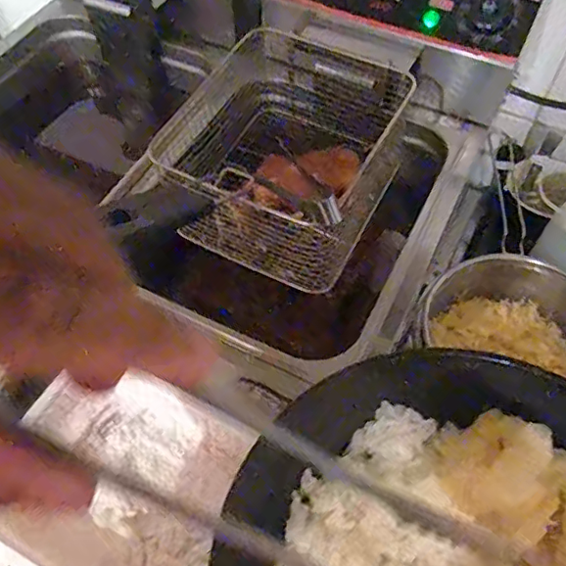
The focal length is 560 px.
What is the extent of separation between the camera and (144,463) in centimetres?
57.9

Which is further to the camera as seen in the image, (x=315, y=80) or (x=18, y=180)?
(x=18, y=180)

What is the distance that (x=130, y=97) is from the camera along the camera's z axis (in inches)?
30.26

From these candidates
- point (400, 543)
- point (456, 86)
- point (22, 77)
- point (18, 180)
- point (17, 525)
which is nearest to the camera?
point (400, 543)

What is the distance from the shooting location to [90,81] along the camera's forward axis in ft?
2.503

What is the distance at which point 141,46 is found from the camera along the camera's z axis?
2.230 ft

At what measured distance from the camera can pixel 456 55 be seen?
552 mm

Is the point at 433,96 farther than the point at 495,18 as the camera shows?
Yes

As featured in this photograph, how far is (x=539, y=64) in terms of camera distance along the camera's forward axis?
617 millimetres

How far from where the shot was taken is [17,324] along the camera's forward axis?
0.812 m

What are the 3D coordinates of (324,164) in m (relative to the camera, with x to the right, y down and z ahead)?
(0.044, -0.125, 0.589)

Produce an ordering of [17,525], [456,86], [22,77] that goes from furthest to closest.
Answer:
[22,77] → [456,86] → [17,525]

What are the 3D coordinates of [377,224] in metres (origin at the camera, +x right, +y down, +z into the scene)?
(0.114, -0.070, 0.673)

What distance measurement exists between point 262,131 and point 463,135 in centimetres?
21.3

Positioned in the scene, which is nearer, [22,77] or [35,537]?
[35,537]

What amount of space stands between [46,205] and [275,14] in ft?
1.510

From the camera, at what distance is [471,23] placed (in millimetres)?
539

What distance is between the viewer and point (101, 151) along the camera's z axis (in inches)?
32.38

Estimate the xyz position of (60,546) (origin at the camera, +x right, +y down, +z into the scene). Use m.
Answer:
(-0.208, 0.247, 0.524)

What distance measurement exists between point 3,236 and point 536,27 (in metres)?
0.737

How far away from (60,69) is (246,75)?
0.298 meters

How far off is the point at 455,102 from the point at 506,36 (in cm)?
7.6

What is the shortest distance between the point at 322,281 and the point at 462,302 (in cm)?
18.5
